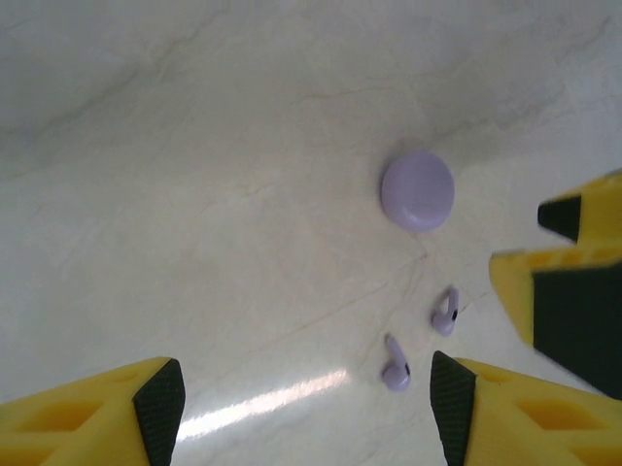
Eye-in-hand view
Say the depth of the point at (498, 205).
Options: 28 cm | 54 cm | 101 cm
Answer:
28 cm
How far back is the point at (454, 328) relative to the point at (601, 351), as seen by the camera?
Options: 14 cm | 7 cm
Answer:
14 cm
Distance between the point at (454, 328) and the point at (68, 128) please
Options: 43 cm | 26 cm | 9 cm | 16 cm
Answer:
26 cm
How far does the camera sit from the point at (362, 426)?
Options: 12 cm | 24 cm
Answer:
24 cm
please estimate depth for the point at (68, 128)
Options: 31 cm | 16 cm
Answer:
16 cm
